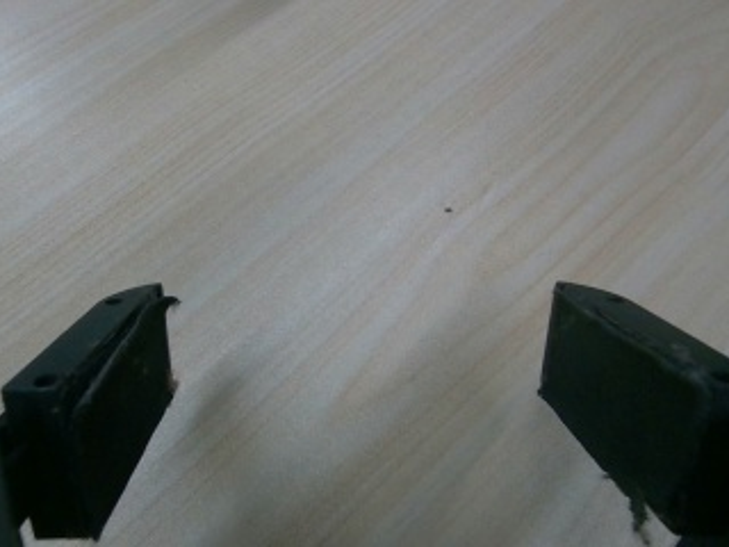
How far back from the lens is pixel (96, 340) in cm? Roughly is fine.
7
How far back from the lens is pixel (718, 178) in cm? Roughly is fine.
15
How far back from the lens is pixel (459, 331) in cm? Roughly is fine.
12
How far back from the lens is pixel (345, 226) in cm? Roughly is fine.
13
